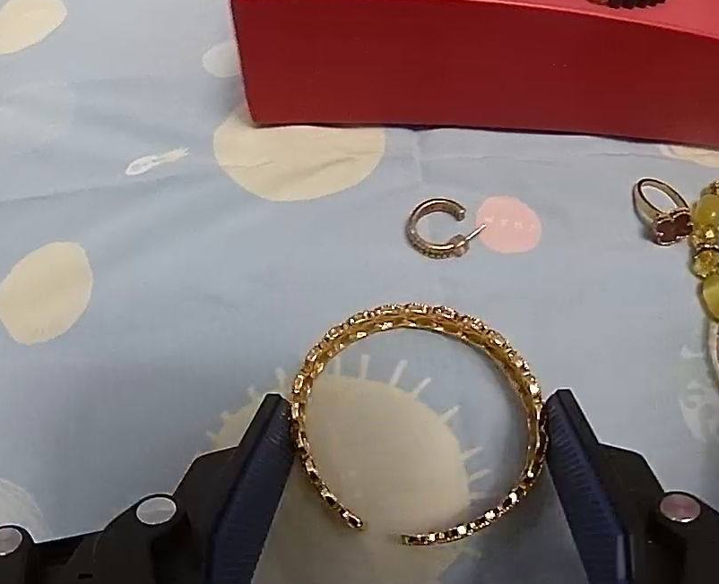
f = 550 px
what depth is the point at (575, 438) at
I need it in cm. 9.8
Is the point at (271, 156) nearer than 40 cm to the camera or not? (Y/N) Y.
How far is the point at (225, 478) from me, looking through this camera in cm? 8.4
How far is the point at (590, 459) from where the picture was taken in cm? 9.0
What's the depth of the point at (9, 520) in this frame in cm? 11.6
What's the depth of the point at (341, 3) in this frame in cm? 12.6
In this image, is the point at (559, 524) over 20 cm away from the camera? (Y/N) N.
